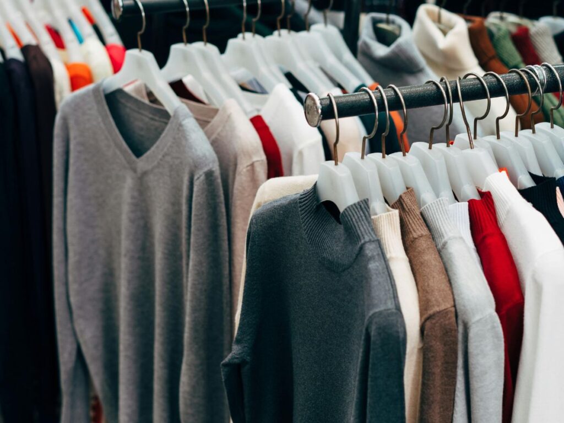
### The brown sweater located at x=497, y=66 and the metal rail end cap located at x=312, y=109: which of them is farther from the lens?
the brown sweater

### What is the distance between the camera and the light gray sweater located at x=404, y=74? [meters]
2.02 m

### What's the span of the metal rail end cap located at x=312, y=109 along its longest direction? [meters]
0.05 m

